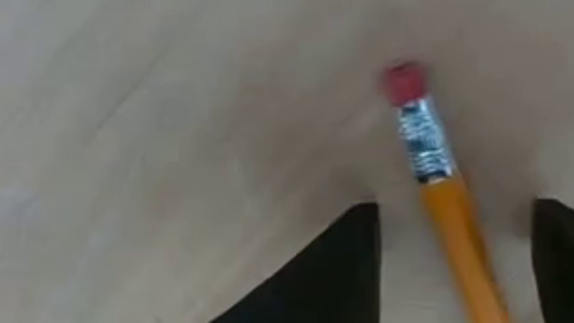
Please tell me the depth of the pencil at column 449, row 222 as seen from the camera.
10.1 centimetres
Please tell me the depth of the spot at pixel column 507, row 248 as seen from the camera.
10.4 centimetres
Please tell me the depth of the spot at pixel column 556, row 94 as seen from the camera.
9.3 centimetres
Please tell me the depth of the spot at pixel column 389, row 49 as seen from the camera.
9.4 centimetres
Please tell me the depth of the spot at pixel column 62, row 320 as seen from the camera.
12.0 centimetres
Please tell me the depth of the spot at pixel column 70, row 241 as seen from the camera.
11.3 centimetres
